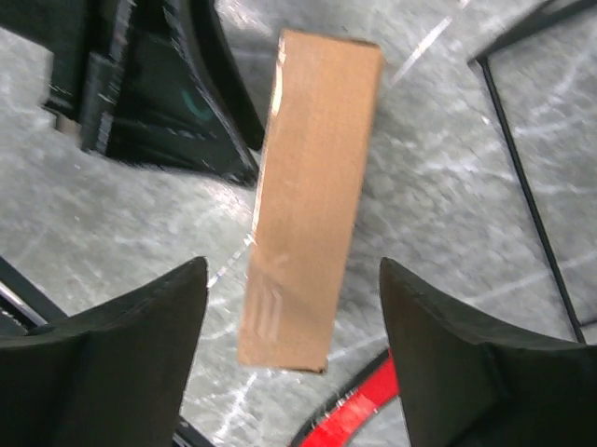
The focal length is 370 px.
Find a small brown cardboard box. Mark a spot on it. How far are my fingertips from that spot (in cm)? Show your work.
Where the fingertips would meet: pixel (292, 267), depth ≈ 14.9 cm
Small brown cardboard box: pixel (324, 98), depth ≈ 17.8 cm
Forward = object depth - fingertip depth = 17.8 - 14.9 = 2.9 cm
Right of the fingertips ≈ 1.4 cm
Down from the fingertips ≈ -7.9 cm
Total distance = sqrt(forward^2 + right^2 + down^2) = sqrt(2.9^2 + 1.4^2 + (-7.9)^2) = 8.5 cm
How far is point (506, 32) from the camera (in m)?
0.252
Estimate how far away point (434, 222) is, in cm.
28.0
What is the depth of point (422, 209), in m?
0.279
